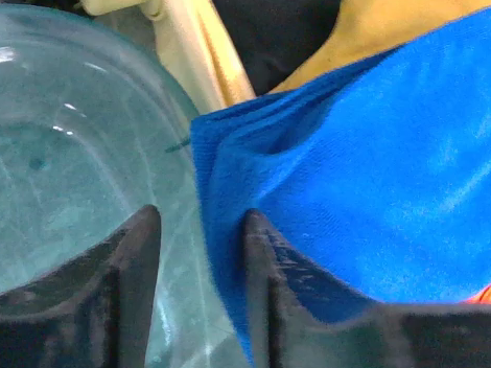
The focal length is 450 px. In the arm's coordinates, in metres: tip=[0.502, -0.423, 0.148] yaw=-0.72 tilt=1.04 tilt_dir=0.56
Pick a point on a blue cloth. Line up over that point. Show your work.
Blue cloth: at (410, 165)
Where the gripper would land: (200, 213)
Gap right in the picture ≈ 0.120 m
Gap up in the picture ≈ 0.021 m
Picture right, in the arm's axes = (cos(yaw), sin(yaw)) = (cos(-0.72), sin(-0.72)) = (0.752, -0.659)
Picture up, in the arm's axes = (-sin(yaw), cos(yaw)) = (0.659, 0.752)
Move = gap right × picture right + gap up × picture up = 0.120 × (0.752, -0.659) + 0.021 × (0.659, 0.752) = (0.104, -0.063) m
Goal = tip + move = (0.502, -0.423) + (0.104, -0.063) = (0.606, -0.486) m
Length of the move = √(0.104² + (-0.063)²) = 0.122 m
Lined up already (within 0.02 m)? 0.122 ≥ 0.02, so no
